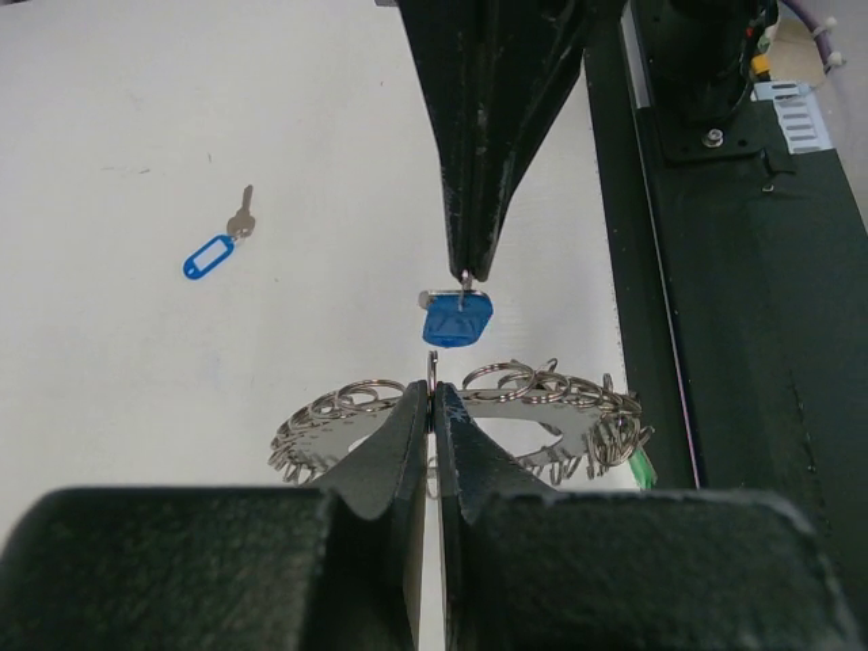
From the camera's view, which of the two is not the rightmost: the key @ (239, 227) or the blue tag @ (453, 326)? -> The key
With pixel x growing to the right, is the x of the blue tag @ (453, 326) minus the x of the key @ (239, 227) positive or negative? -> Positive
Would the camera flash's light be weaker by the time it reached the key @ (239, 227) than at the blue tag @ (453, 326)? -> Yes
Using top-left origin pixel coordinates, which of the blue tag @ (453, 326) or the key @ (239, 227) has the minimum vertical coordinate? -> The key
